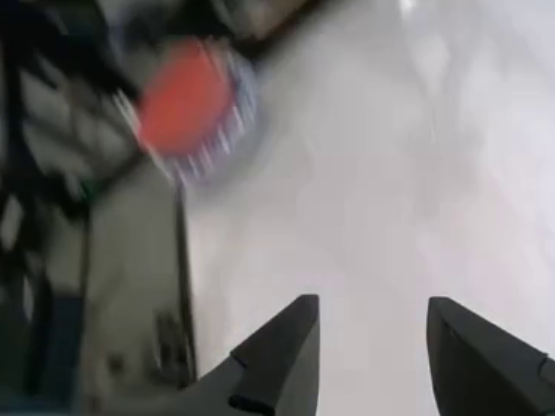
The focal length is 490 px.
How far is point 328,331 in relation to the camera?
418 mm

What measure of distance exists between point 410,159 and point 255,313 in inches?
8.54

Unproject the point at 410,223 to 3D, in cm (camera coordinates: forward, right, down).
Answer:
(42.6, 11.9, 1.4)

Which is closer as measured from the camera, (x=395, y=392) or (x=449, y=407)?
(x=449, y=407)

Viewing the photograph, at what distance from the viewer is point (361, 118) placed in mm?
554

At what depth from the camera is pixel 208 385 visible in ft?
0.219

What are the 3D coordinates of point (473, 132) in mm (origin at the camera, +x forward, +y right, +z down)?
(438, 181, -70)

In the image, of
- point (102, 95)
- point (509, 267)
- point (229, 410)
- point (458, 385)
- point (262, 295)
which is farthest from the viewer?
point (102, 95)

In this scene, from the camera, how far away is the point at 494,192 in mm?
390

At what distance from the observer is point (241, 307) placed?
506 mm

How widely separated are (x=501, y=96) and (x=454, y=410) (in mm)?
419

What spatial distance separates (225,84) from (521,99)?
1.304 feet

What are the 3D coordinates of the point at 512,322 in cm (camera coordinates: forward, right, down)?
(32.1, 16.4, 7.9)

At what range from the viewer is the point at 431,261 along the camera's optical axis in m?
0.391

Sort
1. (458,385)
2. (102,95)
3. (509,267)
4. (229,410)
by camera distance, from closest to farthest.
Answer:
(229,410) < (458,385) < (509,267) < (102,95)

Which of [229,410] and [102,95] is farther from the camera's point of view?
[102,95]

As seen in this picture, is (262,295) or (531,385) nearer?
(531,385)

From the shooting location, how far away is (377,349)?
376 mm

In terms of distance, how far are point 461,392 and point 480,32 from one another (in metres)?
0.507

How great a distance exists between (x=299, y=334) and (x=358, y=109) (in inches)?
19.98

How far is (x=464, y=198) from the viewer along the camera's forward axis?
40.5cm

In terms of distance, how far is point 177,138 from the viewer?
67.4cm

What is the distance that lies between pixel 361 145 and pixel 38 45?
457 millimetres
